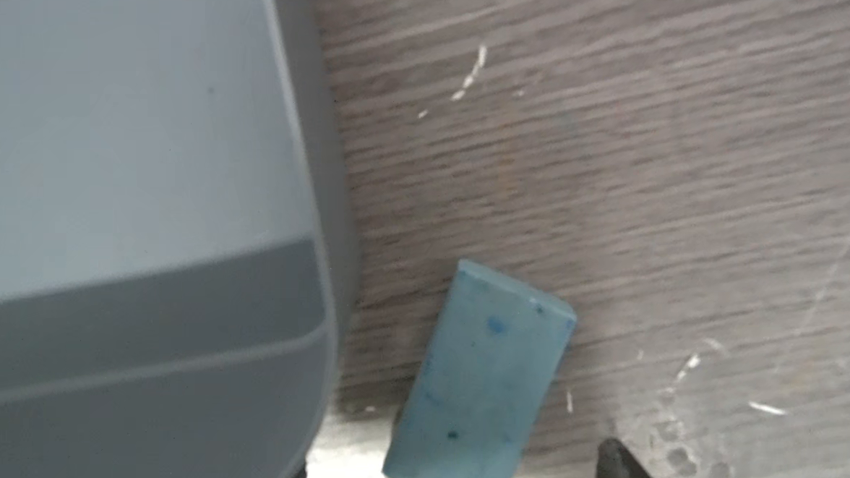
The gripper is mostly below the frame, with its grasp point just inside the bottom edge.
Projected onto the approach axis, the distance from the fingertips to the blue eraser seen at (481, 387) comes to 8 millimetres.
